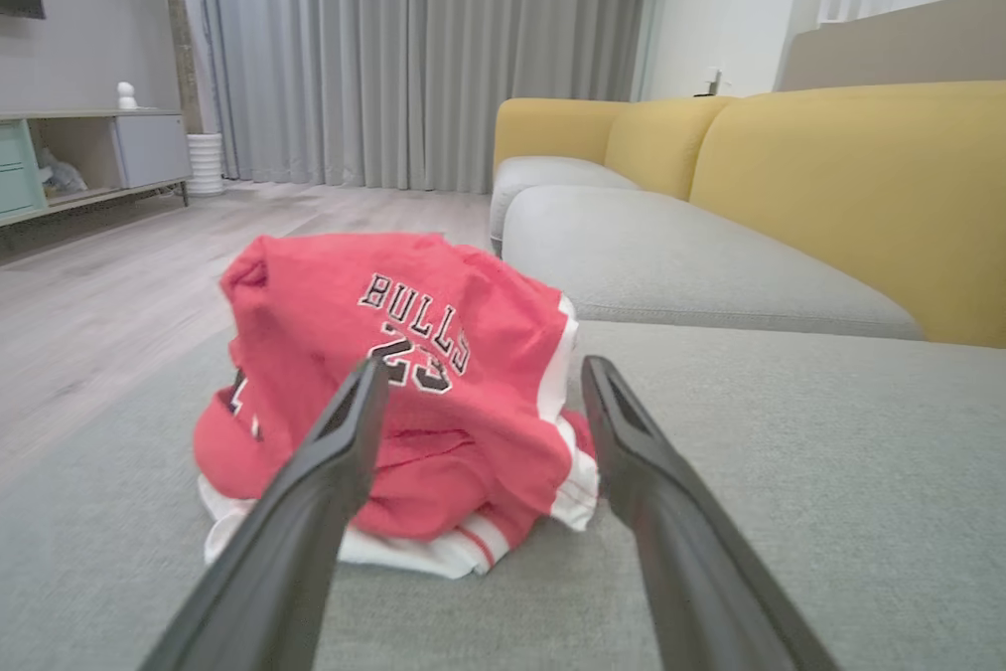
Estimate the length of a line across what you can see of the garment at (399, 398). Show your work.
Actual span ~ 16.0 cm
Endpoints: (388, 565), (410, 233)
Apparent span = sqrt((410 - 388)**2 + (565 - 233)**2) = 333 px
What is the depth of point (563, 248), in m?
0.86
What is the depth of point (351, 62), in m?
3.36
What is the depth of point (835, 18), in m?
1.53
